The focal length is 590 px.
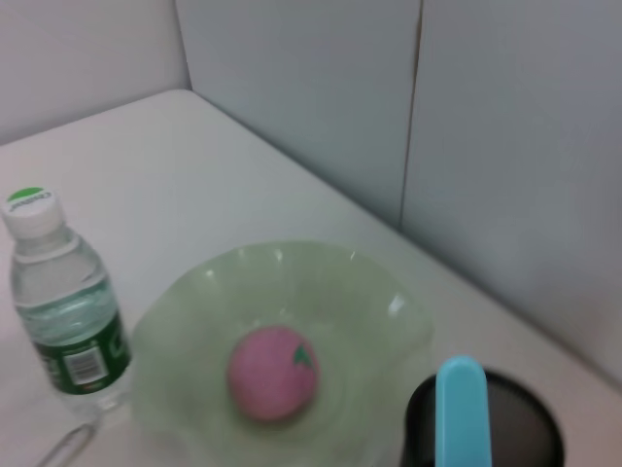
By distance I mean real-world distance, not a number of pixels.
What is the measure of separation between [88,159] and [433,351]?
1.533ft

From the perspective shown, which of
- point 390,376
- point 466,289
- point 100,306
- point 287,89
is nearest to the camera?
point 100,306

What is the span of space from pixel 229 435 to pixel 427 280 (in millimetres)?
227

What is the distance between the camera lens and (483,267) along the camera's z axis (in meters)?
0.536

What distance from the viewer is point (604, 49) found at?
37.4 centimetres

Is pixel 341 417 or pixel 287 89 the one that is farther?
pixel 287 89

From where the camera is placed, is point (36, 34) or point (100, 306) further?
point (36, 34)

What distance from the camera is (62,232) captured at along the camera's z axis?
14.13 inches

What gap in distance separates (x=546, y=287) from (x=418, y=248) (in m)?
0.131

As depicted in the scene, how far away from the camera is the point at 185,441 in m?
0.367

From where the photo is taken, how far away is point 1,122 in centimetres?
73.5

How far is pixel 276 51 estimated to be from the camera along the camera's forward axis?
0.648 m

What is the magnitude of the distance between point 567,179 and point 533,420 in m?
0.188

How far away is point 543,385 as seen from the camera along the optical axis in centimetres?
45.6

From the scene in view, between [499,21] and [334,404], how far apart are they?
0.994 feet

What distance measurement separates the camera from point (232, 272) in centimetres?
48.6

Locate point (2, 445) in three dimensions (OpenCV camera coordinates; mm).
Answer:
(-221, 147, 416)

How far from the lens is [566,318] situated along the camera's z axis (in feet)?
1.576

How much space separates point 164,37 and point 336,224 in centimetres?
38.8

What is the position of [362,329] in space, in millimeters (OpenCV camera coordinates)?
(36, 76, 474)

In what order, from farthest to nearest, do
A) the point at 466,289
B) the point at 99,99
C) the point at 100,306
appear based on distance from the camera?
1. the point at 99,99
2. the point at 466,289
3. the point at 100,306

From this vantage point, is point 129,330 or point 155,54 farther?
point 155,54

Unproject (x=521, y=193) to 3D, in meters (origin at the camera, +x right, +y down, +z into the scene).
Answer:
(0.161, -0.033, 0.469)
